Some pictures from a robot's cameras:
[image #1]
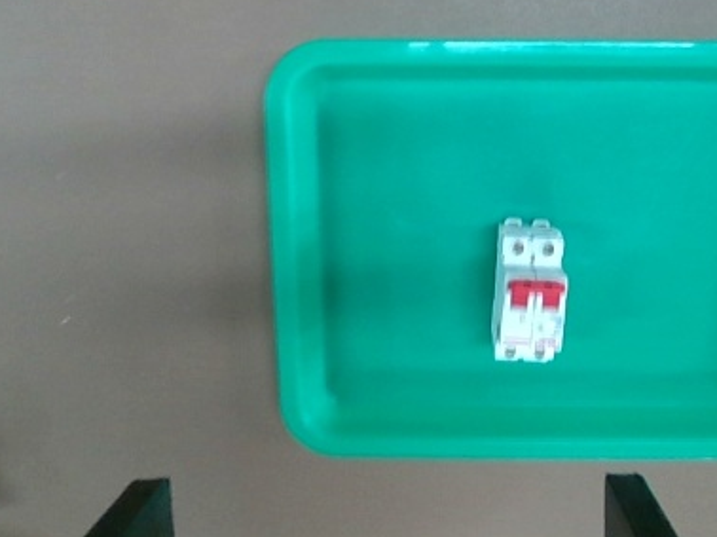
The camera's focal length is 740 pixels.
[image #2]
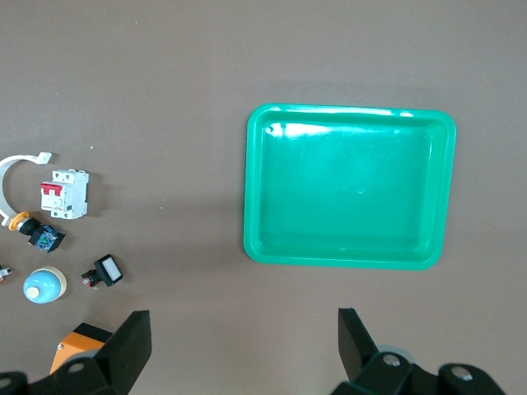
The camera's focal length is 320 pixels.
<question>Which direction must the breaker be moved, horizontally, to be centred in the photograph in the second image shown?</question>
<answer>right</answer>
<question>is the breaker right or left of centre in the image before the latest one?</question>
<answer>right</answer>
